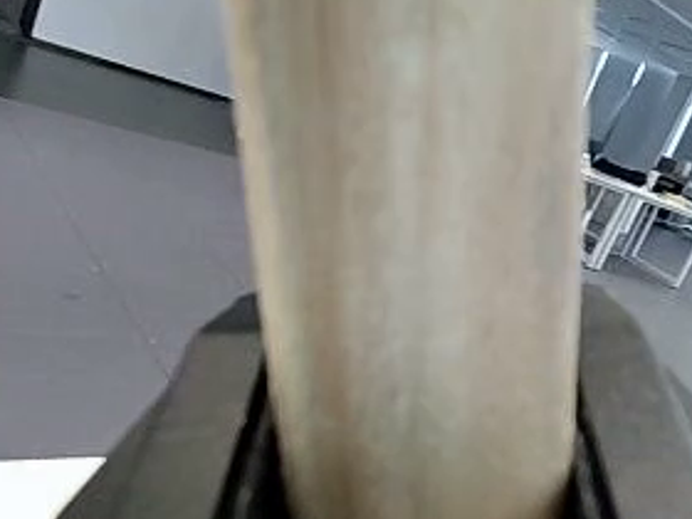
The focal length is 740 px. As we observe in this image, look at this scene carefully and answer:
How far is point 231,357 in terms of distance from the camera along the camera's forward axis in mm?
72

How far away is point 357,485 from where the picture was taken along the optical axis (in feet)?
0.203

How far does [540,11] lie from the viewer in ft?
0.175

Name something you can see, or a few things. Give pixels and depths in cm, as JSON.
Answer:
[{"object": "leg", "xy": [409, 144], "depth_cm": 5.5}]

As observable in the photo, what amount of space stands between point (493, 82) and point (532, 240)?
0.012 m

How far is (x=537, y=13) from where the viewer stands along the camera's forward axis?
0.175 ft

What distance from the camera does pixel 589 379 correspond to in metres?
0.063

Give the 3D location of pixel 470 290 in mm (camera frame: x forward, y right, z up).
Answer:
(57, 10, -2)

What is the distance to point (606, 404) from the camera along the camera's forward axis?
0.060 metres

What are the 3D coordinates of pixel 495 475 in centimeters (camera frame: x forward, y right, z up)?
(6.0, 1.2, -1.8)

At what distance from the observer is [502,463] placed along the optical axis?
0.196 ft

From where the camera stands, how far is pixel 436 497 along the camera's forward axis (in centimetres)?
6.1

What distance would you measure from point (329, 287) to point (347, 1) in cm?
2.1
